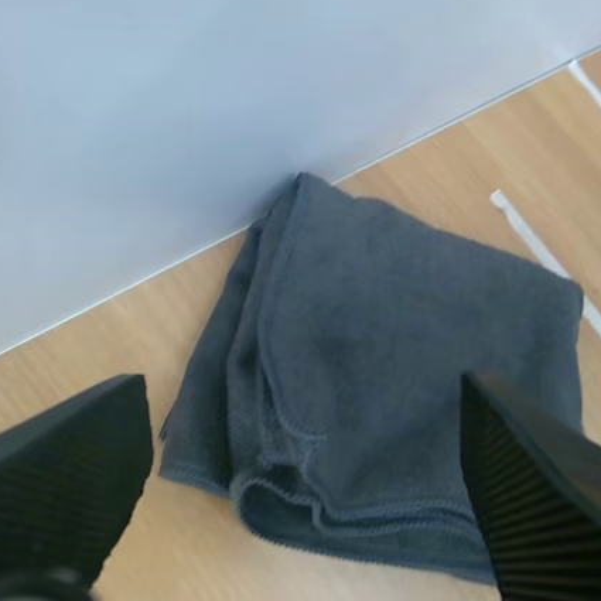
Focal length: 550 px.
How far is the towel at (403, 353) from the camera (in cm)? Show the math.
Real size ~ 18.2 cm
Endpoints: (321, 553), (452, 235)
Apparent size = sqrt((452 - 321)**2 + (553 - 235)**2) = 344 px
Depth = focal length * real size / apparent size = 550 * 18.2 / 344 = 29.1 cm
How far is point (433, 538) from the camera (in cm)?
26.1
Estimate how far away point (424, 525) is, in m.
0.262
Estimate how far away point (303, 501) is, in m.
0.246
